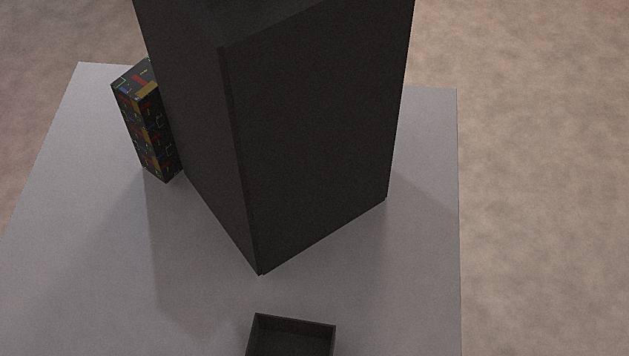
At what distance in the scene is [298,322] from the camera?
97.2 cm

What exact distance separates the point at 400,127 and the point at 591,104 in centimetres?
119.6

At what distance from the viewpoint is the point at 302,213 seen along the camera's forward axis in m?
1.005

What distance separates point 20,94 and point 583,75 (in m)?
1.916

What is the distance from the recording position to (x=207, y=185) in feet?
3.472

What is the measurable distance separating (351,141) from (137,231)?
42.7 cm

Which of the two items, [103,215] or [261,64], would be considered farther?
[103,215]

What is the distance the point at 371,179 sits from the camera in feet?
3.501

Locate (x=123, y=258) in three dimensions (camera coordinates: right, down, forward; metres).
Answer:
(-0.319, 0.134, 1.096)

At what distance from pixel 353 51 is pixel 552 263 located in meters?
1.275

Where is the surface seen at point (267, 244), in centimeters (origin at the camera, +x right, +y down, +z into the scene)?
(-7.2, 10.2, 100.6)

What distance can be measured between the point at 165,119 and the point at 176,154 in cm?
9.8

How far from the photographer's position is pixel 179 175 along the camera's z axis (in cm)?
119.1

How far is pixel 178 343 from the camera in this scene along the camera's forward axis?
1.011 metres

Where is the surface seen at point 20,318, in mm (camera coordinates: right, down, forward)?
(-465, 222, 1037)

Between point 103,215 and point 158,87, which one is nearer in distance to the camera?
point 158,87

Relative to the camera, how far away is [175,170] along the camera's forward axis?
1181 mm

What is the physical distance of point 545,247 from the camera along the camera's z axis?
1.865 m

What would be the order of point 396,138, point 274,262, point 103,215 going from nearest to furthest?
point 274,262
point 103,215
point 396,138

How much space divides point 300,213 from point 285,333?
0.614 ft

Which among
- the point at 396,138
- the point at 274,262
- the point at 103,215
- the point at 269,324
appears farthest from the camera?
the point at 396,138

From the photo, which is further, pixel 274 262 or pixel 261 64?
pixel 274 262

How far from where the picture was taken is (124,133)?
124.9 centimetres
